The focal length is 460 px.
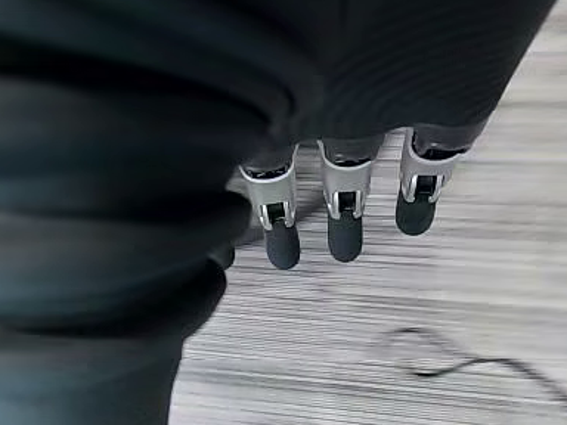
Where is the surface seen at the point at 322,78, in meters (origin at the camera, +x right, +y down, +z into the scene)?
(0.006, -0.019, 0.073)

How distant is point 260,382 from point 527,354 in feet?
1.135

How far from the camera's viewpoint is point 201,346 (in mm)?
634

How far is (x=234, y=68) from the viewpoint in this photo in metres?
0.059

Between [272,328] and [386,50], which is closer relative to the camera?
[386,50]

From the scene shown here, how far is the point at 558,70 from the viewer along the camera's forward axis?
674 millimetres

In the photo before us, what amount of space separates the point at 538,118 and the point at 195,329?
0.705 metres

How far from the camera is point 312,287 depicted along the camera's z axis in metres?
0.630

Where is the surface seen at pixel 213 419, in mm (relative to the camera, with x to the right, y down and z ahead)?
(-96, 279, 598)

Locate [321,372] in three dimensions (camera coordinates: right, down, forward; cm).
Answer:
(5.0, 21.2, 59.1)

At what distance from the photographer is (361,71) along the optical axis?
74 millimetres

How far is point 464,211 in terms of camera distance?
63.0 cm

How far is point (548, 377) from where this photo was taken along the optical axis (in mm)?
545

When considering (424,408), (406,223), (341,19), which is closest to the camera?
(341,19)

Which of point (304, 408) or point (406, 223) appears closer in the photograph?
point (406, 223)

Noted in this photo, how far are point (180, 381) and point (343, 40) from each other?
0.631 m

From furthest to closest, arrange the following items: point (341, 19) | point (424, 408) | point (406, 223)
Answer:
point (424, 408) > point (406, 223) > point (341, 19)

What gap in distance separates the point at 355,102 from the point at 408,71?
0.033ft

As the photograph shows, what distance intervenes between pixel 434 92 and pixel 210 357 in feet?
1.963

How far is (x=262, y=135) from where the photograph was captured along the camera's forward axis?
67 millimetres

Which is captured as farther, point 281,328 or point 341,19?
point 281,328

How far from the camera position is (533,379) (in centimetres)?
54.7

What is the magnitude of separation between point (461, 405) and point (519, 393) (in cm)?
7.2
